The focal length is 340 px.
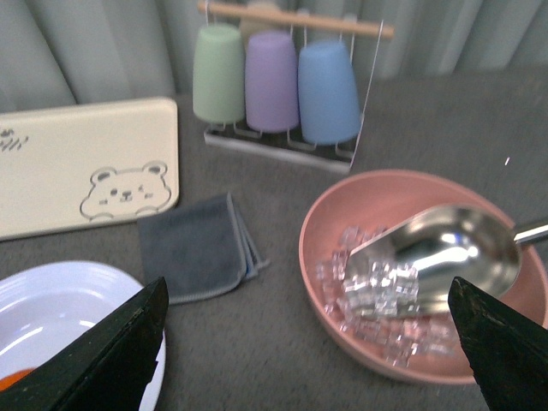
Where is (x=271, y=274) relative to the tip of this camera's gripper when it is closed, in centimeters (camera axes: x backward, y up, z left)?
(-27.6, -4.9, 1.1)

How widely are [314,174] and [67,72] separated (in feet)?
1.492

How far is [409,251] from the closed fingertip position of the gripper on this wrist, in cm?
25.1

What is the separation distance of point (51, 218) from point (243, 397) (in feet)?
1.065

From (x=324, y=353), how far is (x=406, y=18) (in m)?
0.587

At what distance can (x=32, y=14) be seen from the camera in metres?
0.504

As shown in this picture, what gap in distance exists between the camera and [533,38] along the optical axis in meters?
0.673

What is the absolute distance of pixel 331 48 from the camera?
1.264ft

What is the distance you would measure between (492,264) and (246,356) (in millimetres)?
235

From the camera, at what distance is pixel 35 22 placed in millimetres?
506

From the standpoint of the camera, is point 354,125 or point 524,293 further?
point 354,125

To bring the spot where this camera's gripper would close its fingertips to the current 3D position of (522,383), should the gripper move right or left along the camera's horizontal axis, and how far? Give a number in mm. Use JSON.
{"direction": "right", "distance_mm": 47}

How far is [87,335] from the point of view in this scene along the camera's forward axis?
0.073m

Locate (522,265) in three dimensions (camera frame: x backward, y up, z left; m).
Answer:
(-0.295, -0.048, -0.217)

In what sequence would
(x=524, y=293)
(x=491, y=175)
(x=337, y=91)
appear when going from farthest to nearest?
(x=491, y=175)
(x=337, y=91)
(x=524, y=293)

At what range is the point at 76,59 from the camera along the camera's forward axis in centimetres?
55.4

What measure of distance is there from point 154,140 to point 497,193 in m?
0.507

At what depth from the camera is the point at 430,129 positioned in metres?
0.563

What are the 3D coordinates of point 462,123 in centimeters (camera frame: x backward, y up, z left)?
(-57.4, 14.6, -32.0)

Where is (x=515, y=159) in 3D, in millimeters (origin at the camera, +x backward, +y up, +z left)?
(-512, 76, -366)

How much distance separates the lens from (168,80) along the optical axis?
616mm

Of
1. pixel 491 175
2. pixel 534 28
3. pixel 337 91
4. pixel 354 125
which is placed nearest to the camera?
pixel 337 91

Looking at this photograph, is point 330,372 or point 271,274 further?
point 271,274

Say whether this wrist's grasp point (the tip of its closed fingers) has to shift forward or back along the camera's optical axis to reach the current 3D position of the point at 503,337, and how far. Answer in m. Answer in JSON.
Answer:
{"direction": "back", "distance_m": 0.021}

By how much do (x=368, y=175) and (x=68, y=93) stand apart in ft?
1.787

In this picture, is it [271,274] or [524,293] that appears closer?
[524,293]

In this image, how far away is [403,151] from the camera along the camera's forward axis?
1.718ft
